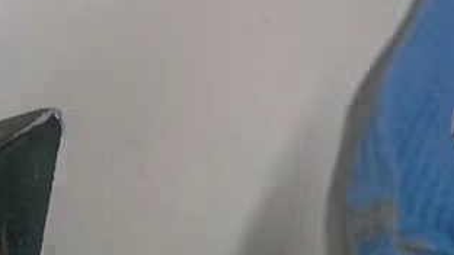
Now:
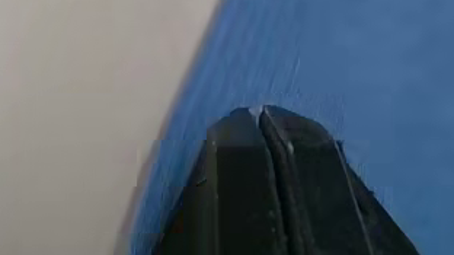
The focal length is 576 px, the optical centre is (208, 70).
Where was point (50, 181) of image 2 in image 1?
[274, 57]
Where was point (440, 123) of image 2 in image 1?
out of view
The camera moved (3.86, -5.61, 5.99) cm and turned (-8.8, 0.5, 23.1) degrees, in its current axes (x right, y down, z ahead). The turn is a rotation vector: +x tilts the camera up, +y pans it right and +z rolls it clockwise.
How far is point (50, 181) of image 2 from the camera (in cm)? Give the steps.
Match in image 1: (274, 57)
Lens distortion: small
Without the rotation = (274, 57) rotated by (8.8, -0.5, -23.1) degrees = (242, -55)
Disparity in y = -55 - 181 = -236 px
Pixels from centre = -55 - 70 = -125 px
Depth = (focal length · move down - pixels from centre · move ahead) / disparity = (576 · (-5.61) - (-125) · 5.99) / (-236) = (-3231.36 - (-748.75)) / (-236) = -2482.61 / (-236) = 10.5 cm
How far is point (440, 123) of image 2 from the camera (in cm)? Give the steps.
Match in image 1: out of view, so can't triangulate
Depth ≈ 11.4 cm
